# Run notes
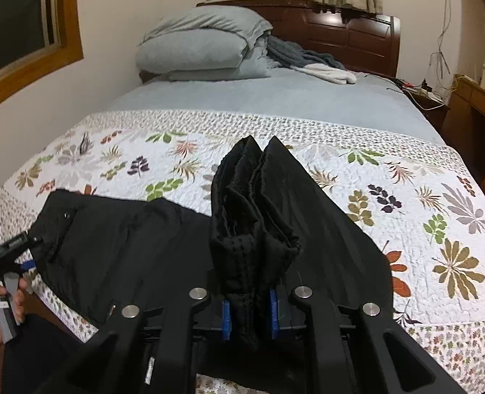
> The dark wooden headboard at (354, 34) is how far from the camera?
Roughly 126.3 centimeters
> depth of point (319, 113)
Roughly 74.6 centimeters
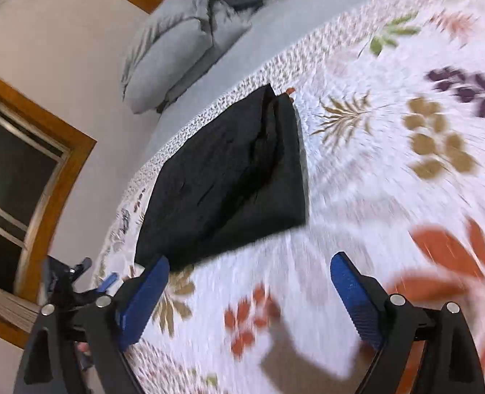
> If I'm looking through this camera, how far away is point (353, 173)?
Roughly 16.6 centimeters
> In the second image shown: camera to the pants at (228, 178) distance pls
Roughly 26.3 centimeters
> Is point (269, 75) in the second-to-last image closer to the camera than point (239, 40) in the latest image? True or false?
False
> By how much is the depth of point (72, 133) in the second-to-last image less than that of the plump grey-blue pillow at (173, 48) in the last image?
13.8 centimeters
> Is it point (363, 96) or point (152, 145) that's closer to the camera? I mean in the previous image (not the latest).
Point (152, 145)
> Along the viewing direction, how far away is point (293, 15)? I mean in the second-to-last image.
Roughly 134.0 centimeters
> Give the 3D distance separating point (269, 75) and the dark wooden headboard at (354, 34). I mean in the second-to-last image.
Roughly 98.9 centimeters
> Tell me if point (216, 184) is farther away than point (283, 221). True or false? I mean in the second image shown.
True
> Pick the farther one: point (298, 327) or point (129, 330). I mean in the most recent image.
Point (298, 327)
